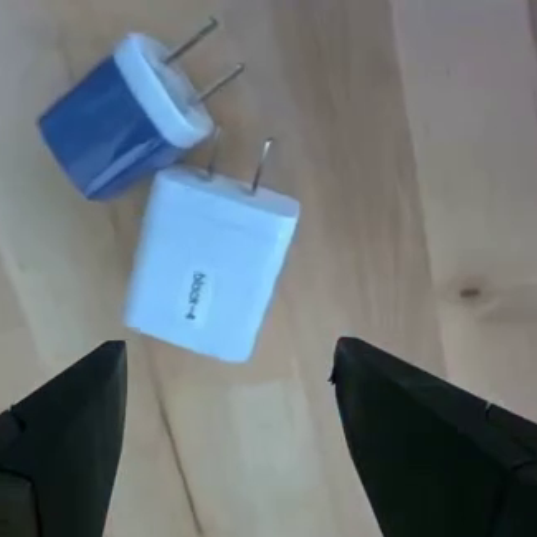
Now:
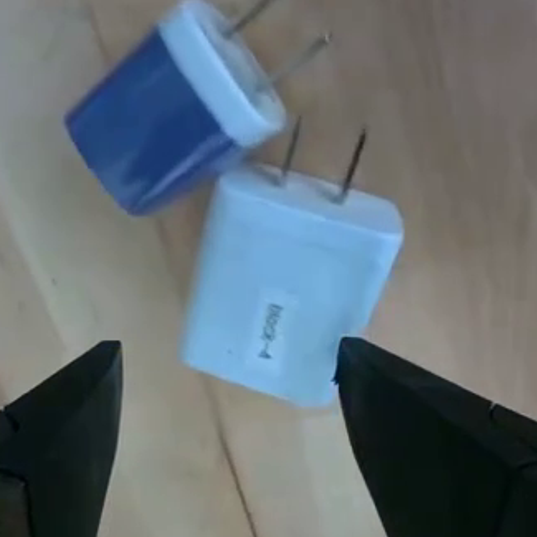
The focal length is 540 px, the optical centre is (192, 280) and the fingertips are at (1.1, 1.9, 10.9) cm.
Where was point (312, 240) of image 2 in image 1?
[230, 222]
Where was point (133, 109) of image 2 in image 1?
[92, 115]
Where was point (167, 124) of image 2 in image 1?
[120, 128]
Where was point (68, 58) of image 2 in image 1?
[41, 75]
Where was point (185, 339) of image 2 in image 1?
[128, 306]
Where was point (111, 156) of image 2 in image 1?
[76, 151]
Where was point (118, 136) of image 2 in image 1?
[80, 134]
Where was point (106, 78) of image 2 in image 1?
[72, 90]
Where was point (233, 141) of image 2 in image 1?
[169, 143]
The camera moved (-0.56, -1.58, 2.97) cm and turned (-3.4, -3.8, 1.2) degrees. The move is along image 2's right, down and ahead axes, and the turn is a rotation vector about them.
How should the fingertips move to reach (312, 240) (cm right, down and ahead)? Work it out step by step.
Same point in image 1: (230, 222)
Lens distortion: small
Corrected for the turn = (230, 222) rotated by (3.4, 3.8, -1.2) degrees = (265, 188)
Disparity in y = 188 − 240 = -52 px
Pixels from centre = 188 − 280 = -92 px
Depth = (focal length × move down − pixels from centre × move ahead) ÷ disparity = (540 × (-1.58) − (-92) × 2.97) ÷ (-52) = (-853.2 − (-273.24)) ÷ (-52) = -579.96 ÷ (-52) = 11.2 cm
Right of the camera = (x − centre x) × depth ÷ focal length = (312 − 192) × 11.2 ÷ 540 = 2.5 cm
Down from the camera = (y − centre y) × depth ÷ focal length = (240 − 280) × 11.2 ÷ 540 = -0.8 cm
Offset = (right, down, depth) − fingertips = (2.5, -0.8, 11.2) − (1.1, 1.9, 10.9) = (1.4, -2.7, 0.3) cm
Between the fingers? no
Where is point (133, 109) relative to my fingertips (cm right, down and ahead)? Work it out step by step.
Same point in image 1: (92, 115)
Lens distortion: small
Corrected for the turn = (92, 115) rotated by (3.4, 3.8, -1.2) degrees = (123, 83)
Disparity in y = 83 − 109 = -26 px
Pixels from centre = 83 − 280 = -197 px
Depth = (focal length × move down − pixels from centre × move ahead) ÷ disparity = (540 × (-1.58) − (-197) × 2.97) ÷ (-26) = (-853.2 − (-585.09)) ÷ (-26) = -268.11 ÷ (-26) = 10.3 cm
Right of the camera = (x − centre x) × depth ÷ focal length = (133 − 192) × 10.3 ÷ 540 = -1.1 cm
Down from the camera = (y − centre y) × depth ÷ focal length = (109 − 280) × 10.3 ÷ 540 = -3.3 cm
Offset = (right, down, depth) − fingertips = (-1.1, -3.3, 10.3) − (1.1, 1.9, 10.9) = (-2.2, -5.2, -0.6) cm
Between the fingers? no
